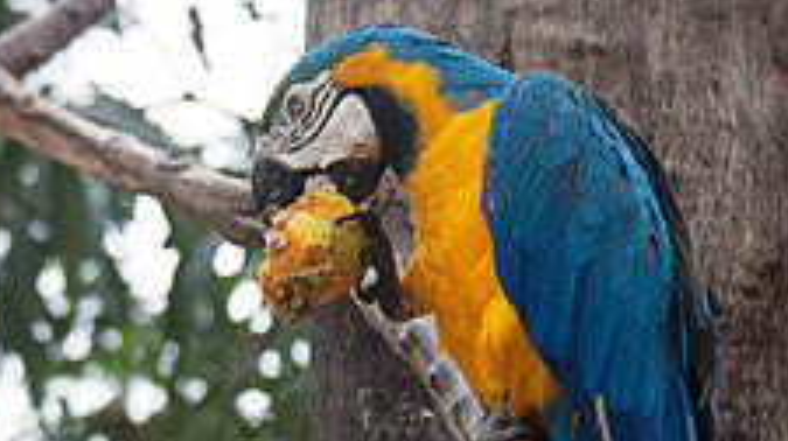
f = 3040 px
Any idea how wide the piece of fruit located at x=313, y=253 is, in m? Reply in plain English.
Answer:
0.06 meters
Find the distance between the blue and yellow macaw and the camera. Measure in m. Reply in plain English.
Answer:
Maybe 1.81 meters.
